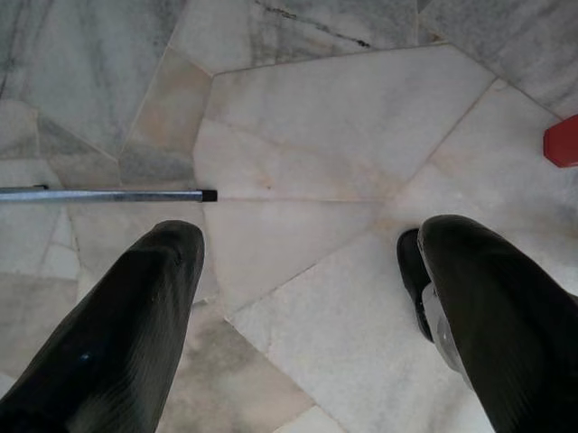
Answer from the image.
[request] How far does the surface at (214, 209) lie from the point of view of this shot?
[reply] 0.708 m
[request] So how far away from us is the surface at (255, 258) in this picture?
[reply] 0.696 m
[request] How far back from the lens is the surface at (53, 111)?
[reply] 0.781 m
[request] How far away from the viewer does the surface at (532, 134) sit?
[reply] 0.580 m
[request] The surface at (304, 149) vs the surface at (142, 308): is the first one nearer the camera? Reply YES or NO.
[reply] NO
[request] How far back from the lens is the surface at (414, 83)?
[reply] 0.610 m
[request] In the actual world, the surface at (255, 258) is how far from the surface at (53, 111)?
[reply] 0.545 m
